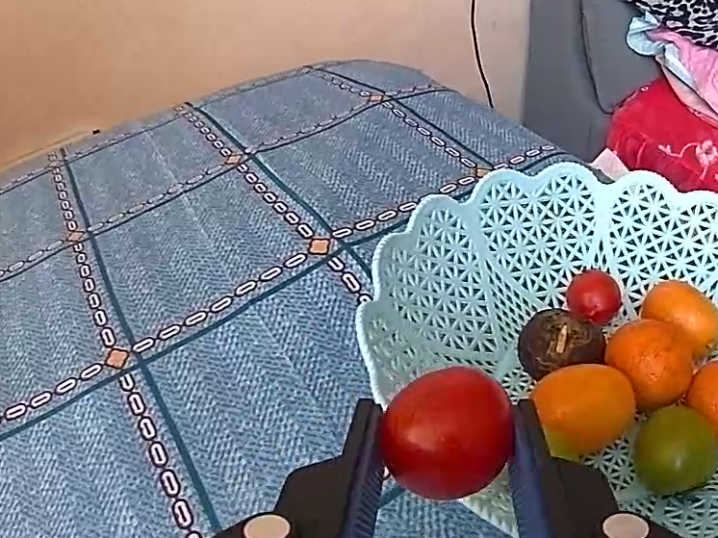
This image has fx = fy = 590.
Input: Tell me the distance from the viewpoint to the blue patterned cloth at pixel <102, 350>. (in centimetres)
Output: Maybe 27.1 cm.
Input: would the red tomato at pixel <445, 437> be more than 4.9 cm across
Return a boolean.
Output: false
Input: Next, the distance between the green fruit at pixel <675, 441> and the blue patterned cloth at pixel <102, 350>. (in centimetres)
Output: Around 27.3 cm, point to point.
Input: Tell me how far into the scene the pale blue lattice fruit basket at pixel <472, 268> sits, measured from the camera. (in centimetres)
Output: 28.7 cm or so.
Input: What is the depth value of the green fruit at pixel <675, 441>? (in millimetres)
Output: About 203 mm.
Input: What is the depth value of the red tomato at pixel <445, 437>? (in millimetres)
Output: 108 mm, roughly.
